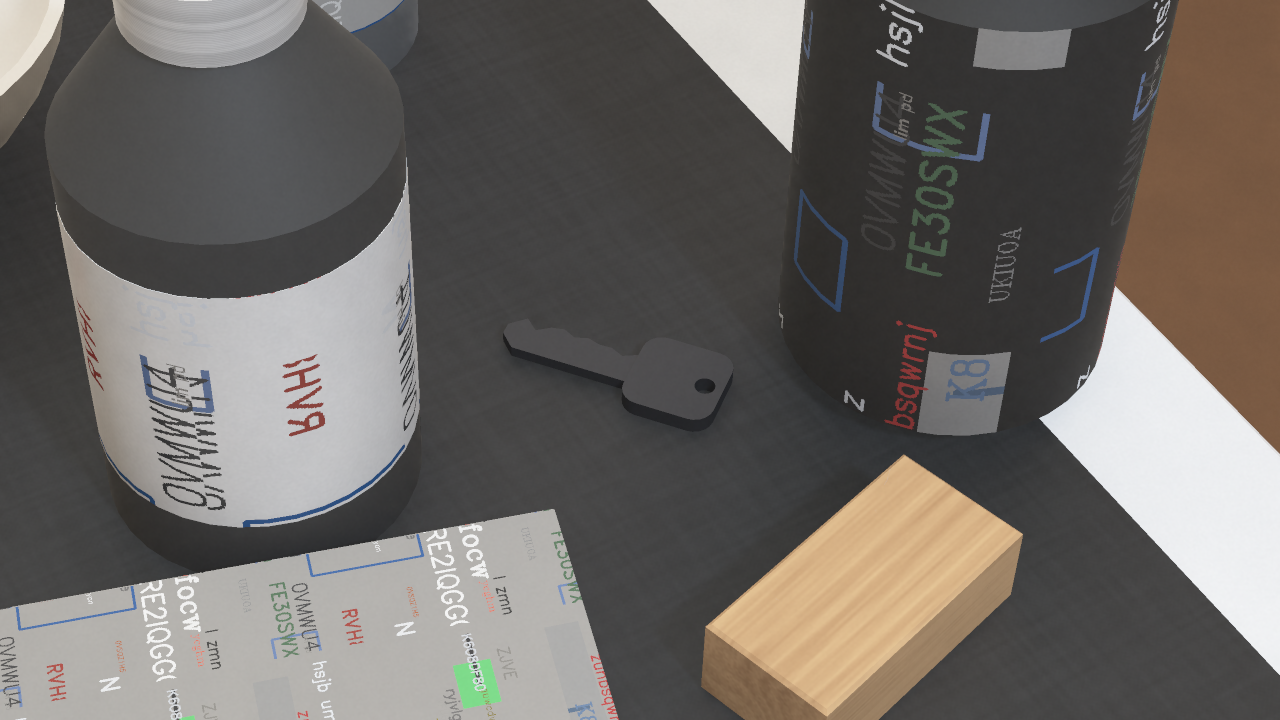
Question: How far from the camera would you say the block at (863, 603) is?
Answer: 17.5 inches

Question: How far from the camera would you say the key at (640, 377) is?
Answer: 19.7 inches

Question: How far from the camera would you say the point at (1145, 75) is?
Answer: 17.3 inches

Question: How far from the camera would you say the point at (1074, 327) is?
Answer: 18.8 inches

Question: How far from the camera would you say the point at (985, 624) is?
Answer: 18.4 inches

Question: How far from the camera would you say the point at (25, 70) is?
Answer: 19.8 inches

